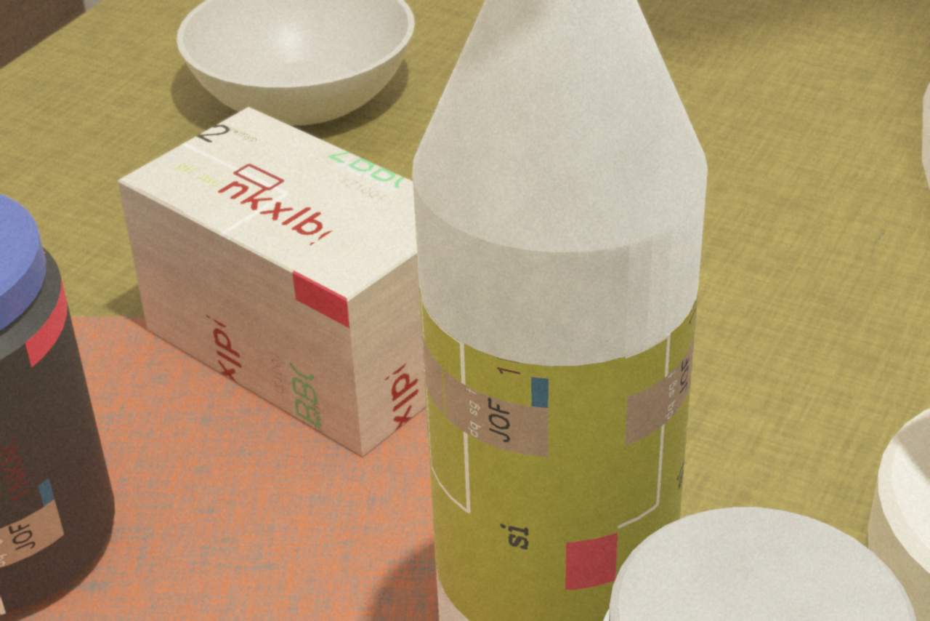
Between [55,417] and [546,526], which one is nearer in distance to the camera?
[546,526]

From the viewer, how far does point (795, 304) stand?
0.650 metres

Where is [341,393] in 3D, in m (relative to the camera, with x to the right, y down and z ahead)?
(-0.046, 0.031, 0.569)

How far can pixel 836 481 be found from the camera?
566 mm

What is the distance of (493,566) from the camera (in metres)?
0.443

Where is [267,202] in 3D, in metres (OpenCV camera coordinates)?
(-0.075, -0.041, 0.585)

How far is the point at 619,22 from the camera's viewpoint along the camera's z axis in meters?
0.359

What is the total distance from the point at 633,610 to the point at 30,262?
0.223m

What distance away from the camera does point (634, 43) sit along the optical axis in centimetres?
36.3

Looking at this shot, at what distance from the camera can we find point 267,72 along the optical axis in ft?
2.661

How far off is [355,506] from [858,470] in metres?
0.187

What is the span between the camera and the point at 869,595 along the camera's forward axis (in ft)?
1.193

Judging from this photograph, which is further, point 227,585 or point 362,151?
point 362,151

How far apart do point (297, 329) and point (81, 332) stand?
12.8 cm

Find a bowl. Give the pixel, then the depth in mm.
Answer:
[296, 54], 820 mm

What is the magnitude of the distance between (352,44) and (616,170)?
47.3 cm

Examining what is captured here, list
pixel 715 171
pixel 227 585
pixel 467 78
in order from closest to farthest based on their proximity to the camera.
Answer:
1. pixel 467 78
2. pixel 227 585
3. pixel 715 171

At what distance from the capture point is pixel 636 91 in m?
0.364
